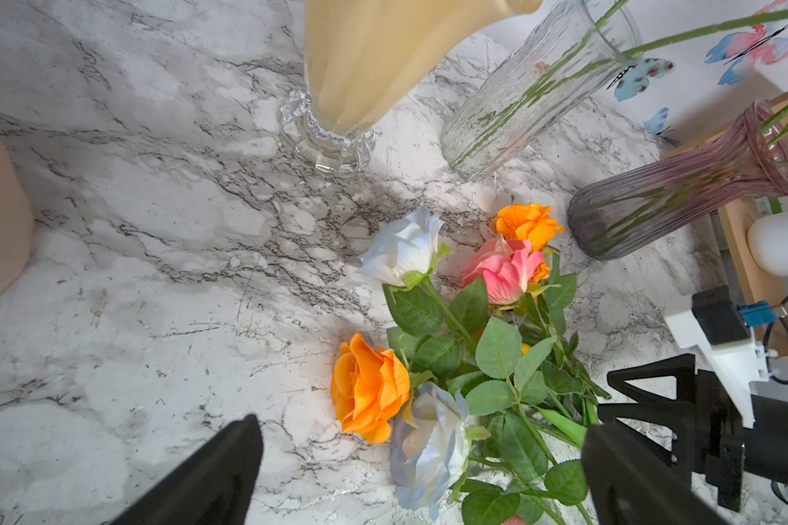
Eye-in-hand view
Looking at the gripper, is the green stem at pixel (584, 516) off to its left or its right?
right

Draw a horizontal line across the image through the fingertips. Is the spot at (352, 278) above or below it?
above

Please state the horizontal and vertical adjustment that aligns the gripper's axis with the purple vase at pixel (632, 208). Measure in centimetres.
right by 24.6 centimetres / down by 6.3 centimetres

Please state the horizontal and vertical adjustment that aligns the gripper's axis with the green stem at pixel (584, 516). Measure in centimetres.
right by 15.2 centimetres / down by 27.4 centimetres

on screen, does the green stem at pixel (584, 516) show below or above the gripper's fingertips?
below

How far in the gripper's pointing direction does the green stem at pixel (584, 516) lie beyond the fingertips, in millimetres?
120 millimetres

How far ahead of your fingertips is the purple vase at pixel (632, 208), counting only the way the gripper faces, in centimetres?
31.7 centimetres

